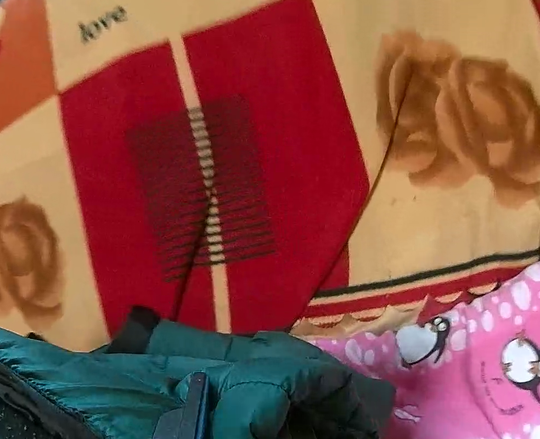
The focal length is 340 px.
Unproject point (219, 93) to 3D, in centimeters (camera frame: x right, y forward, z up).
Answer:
(-4.2, 29.6, 11.8)

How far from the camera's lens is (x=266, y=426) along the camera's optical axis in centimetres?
7.8

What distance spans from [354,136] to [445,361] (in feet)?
0.67

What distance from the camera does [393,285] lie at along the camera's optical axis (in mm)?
285

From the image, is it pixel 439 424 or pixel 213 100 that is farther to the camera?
pixel 213 100

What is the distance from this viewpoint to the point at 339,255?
29.1 centimetres

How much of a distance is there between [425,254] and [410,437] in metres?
0.16

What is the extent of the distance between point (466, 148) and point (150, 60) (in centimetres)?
31.2

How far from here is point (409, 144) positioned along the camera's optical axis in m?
0.30

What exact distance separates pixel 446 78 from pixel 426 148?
82 mm

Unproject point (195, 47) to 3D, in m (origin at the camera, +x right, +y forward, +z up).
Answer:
(-0.064, 0.291, 0.169)

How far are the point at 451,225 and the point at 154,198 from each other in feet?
0.90

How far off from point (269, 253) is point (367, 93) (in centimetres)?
17.3

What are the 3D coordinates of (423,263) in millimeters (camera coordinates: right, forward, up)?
(139, 283, -33)

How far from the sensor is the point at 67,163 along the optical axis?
0.31 m

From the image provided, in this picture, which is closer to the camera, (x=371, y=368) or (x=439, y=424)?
(x=439, y=424)

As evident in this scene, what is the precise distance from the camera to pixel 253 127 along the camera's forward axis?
0.30 metres

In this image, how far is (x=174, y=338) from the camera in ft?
0.86

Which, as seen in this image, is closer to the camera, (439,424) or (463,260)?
(439,424)

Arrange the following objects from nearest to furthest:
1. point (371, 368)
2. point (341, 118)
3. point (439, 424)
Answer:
point (439, 424) → point (371, 368) → point (341, 118)

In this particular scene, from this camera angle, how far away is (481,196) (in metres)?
0.28

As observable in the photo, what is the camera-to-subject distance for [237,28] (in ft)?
0.94

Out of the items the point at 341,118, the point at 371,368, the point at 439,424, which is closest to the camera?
the point at 439,424
